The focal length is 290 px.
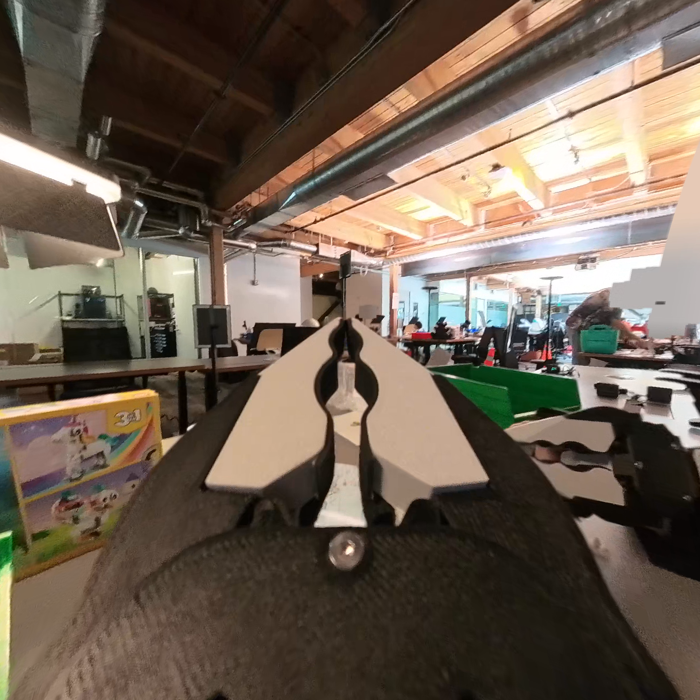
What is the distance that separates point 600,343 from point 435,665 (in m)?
4.404

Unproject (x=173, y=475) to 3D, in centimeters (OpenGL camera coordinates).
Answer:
(-4.0, -2.8, -6.6)

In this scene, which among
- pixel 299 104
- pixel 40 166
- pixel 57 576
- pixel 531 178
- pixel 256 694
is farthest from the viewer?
pixel 531 178

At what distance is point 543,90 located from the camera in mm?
1984

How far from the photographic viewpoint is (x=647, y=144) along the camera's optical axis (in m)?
3.829

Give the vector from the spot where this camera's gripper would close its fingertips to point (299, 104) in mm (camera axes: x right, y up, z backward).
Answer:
(-510, 2445, -2790)

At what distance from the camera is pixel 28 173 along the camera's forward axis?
323 millimetres

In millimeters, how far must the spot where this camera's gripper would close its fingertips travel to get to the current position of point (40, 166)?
439

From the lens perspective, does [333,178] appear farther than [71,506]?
Yes

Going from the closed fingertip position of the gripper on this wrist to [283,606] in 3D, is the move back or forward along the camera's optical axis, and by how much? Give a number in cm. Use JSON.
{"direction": "back", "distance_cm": 10.8}

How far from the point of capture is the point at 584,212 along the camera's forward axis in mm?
4864

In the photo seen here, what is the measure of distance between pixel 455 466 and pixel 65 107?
157.83 inches

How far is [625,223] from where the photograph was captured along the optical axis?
4563mm

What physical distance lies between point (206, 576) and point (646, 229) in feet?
21.376

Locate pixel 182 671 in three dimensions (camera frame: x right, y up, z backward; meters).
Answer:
(-0.022, -0.042, -0.038)

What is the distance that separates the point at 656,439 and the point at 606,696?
304 mm

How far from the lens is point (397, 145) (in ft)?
8.701

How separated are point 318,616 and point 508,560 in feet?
0.105

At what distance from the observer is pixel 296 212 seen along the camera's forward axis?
4.215 metres

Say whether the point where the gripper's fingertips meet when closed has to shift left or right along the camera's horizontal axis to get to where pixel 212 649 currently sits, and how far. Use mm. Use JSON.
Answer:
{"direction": "left", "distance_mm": 19}

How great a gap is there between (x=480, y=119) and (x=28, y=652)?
310.1 centimetres

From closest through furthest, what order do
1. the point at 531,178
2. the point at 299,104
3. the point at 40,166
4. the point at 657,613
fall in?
the point at 657,613, the point at 40,166, the point at 299,104, the point at 531,178

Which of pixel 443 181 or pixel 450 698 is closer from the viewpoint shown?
pixel 450 698

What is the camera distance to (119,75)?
286.4 cm

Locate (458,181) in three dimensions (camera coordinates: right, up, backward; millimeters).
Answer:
(1800, 2804, -4872)

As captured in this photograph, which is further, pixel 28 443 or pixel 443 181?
pixel 443 181

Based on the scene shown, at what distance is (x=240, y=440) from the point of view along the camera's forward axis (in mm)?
74
